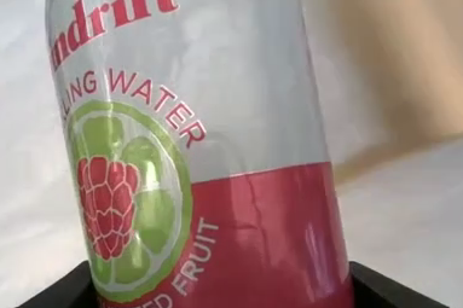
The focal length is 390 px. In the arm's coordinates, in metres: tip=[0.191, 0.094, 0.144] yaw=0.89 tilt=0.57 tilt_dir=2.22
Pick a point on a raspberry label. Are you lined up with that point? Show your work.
Raspberry label: at (131, 170)
Going straight down, the gripper lands at: (210, 277)
Offset right in the picture ≈ -0.024 m
Offset up in the picture ≈ 0.020 m
Picture right, in the arm's axes = (cos(yaw), sin(yaw)) = (cos(0.89), sin(0.89)) = (0.629, 0.777)
Picture up, in the arm's axes = (-sin(yaw), cos(yaw)) = (-0.777, 0.629)
Move = offset right × picture right + offset up × picture up = -0.024 × (0.629, 0.777) + 0.020 × (-0.777, 0.629) = (-0.031, -0.006) m
Target = tip + move = (0.191, 0.094) + (-0.031, -0.006) = (0.160, 0.088) m
Distance to move = √((-0.031)² + (-0.006)²) = 0.032 m
Lined up (within 0.02 m)? 0.032 ≥ 0.02, so no
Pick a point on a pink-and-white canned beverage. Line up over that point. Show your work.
Pink-and-white canned beverage: at (201, 167)
Going straight down, the gripper lands at: (210, 277)
Offset right in the picture ≈ -0.011 m
Offset up in the picture ≈ 0.018 m
Picture right, in the arm's axes = (cos(yaw), sin(yaw)) = (cos(0.89), sin(0.89)) = (0.629, 0.777)
Picture up, in the arm's axes = (-sin(yaw), cos(yaw)) = (-0.777, 0.629)
Move = offset right × picture right + offset up × picture up = -0.011 × (0.629, 0.777) + 0.018 × (-0.777, 0.629) = (-0.021, 0.003) m
Target = tip + move = (0.191, 0.094) + (-0.021, 0.003) = (0.170, 0.097) m
Distance to move = √((-0.021)² + 0.003²) = 0.021 m
Lined up already (within 0.02 m)? 0.021 ≥ 0.02, so no
